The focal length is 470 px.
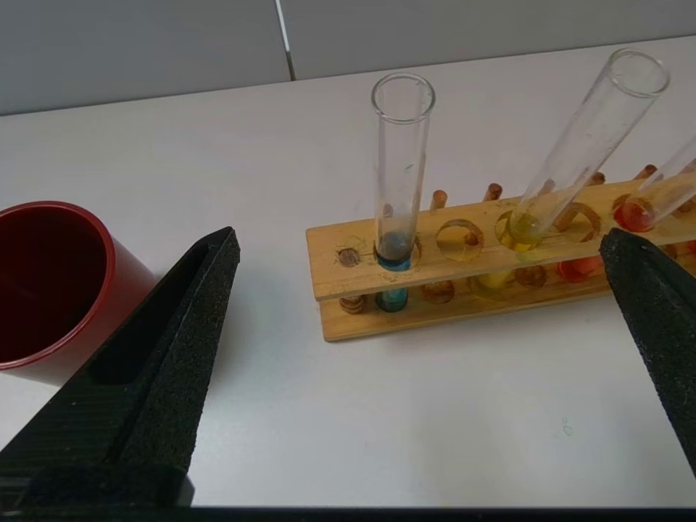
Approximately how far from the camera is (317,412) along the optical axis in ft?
0.911

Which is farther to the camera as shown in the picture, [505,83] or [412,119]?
[505,83]

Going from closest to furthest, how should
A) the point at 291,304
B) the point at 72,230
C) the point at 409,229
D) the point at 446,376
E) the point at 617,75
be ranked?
the point at 617,75 → the point at 409,229 → the point at 72,230 → the point at 446,376 → the point at 291,304

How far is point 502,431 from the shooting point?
0.266m

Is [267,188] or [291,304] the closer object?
[291,304]

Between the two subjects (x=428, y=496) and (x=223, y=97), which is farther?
(x=223, y=97)

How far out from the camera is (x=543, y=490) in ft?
0.824

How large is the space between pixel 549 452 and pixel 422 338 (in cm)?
9.7

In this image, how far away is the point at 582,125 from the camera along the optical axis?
147mm

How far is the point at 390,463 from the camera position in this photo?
26.3 centimetres

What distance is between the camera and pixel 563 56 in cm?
38.5

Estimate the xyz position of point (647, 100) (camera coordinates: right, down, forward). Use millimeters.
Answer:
(87, -47, 128)

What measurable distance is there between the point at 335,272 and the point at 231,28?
0.720 ft

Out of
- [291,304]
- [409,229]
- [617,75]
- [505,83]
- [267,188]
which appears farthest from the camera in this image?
[505,83]

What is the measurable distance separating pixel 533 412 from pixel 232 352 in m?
0.186

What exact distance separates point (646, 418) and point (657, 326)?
21.5 centimetres

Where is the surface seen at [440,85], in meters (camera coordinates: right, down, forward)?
(0.076, -0.144, 0.378)

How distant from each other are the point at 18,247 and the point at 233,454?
6.20 inches

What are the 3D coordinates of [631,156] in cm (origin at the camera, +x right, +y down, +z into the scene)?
(21.8, -8.0, 34.1)

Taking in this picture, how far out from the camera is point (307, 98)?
37.9cm

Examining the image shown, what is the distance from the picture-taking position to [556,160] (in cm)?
16.7

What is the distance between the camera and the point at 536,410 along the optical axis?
0.884 ft

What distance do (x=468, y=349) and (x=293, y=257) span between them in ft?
0.429
